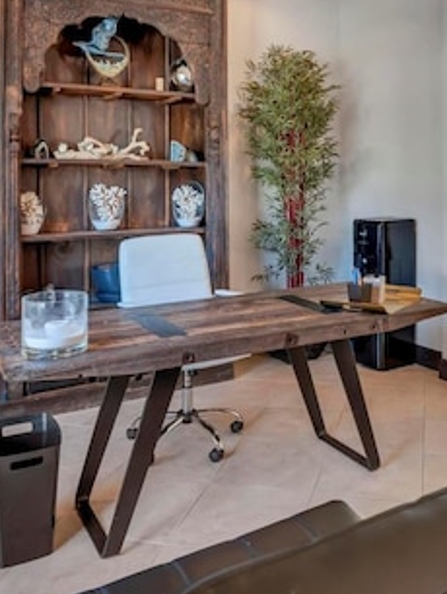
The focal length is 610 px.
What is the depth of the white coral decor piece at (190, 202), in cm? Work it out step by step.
Edges: (188, 182), (188, 228)
True size ≈ 31.9 cm
Size in the image = 228 - 182 = 46 px
Depth = focal length · true size / size in the image = 610 · 31.9 / 46 = 423.0 cm
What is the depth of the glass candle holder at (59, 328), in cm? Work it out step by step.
Edges: (54, 288), (54, 359)
True size ≈ 23.8 cm
Size in the image = 359 - 288 = 71 px
Depth = focal length · true size / size in the image = 610 · 23.8 / 71 = 204.5 cm
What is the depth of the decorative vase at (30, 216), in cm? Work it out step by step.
Edges: (31, 191), (32, 235)
True size ≈ 26.7 cm
Size in the image = √((32 - 31)² + (235 - 191)²) = 44 px
Depth = focal length · true size / size in the image = 610 · 26.7 / 44 = 370.2 cm
